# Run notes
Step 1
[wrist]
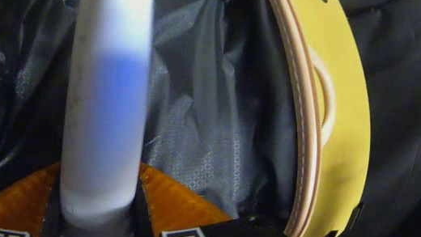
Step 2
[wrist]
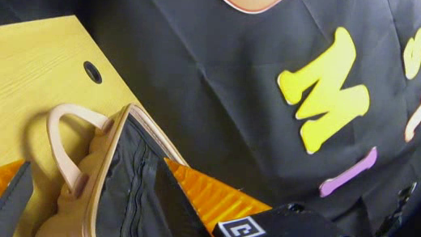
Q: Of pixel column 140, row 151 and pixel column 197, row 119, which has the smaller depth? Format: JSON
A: {"value": "pixel column 140, row 151"}
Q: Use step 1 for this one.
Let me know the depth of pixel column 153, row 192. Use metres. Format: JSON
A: {"value_m": 0.118}
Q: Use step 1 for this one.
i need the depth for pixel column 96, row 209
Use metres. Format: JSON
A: {"value_m": 0.098}
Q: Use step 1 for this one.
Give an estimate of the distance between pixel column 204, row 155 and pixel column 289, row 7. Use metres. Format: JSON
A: {"value_m": 0.147}
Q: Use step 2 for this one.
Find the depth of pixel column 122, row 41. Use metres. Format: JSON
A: {"value_m": 0.549}
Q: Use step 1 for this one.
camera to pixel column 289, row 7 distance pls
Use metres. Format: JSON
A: {"value_m": 0.190}
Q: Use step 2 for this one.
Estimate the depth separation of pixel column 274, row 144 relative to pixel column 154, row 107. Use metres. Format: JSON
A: {"value_m": 0.133}
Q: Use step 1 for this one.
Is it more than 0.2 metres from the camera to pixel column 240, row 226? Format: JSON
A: {"value": false}
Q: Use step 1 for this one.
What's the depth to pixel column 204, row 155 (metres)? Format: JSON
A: {"value_m": 0.203}
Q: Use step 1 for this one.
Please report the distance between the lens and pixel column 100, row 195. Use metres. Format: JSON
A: {"value_m": 0.097}
